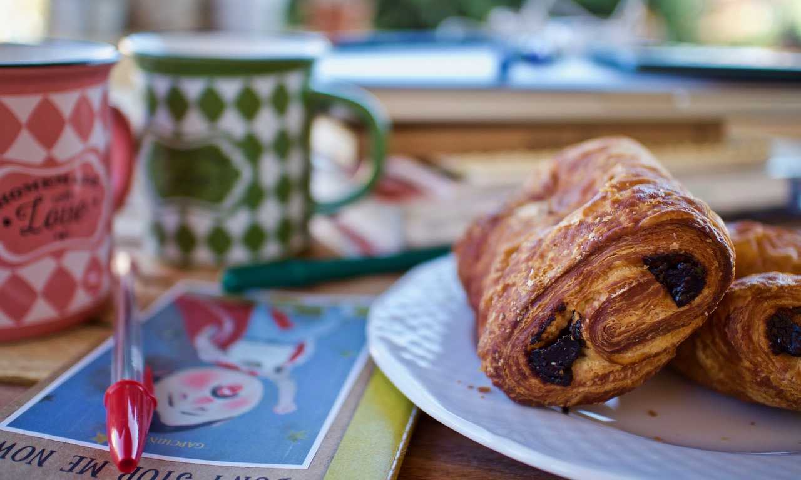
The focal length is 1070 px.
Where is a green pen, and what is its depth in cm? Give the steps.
Position in the image: (321, 270)
Opposite edges: (222, 280), (449, 250)
Size in the image = √((449 - 222)² + (280 - 250)²) = 229 px
Physical size ≈ 9.5 cm
Distance = focal length × physical size / size in the image = 1070 × 9.5 / 229 = 44.4 cm
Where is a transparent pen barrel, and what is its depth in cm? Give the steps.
Position in the image: (126, 336)
Opposite edges: (125, 275), (128, 379)
Size in the image = √((128 - 125)² + (379 - 275)²) = 104 px
Physical size ≈ 3.6 cm
Distance = focal length × physical size / size in the image = 1070 × 3.6 / 104 = 37.0 cm
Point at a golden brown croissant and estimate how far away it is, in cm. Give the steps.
Position in the image: (592, 274)
Opposite edges: (486, 373), (686, 190)
Size in the image = √((686 - 486)² + (373 - 190)²) = 271 px
Physical size ≈ 8.1 cm
Distance = focal length × physical size / size in the image = 1070 × 8.1 / 271 = 32.0 cm
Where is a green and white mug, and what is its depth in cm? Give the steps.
Position in the image: (235, 142)
Opposite edges: (226, 262), (245, 37)
Size in the image = √((245 - 226)² + (262 - 37)²) = 226 px
Physical size ≈ 9.4 cm
Distance = focal length × physical size / size in the image = 1070 × 9.4 / 226 = 44.5 cm
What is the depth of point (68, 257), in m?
0.374
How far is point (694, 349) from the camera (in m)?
0.346
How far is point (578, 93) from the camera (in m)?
0.534
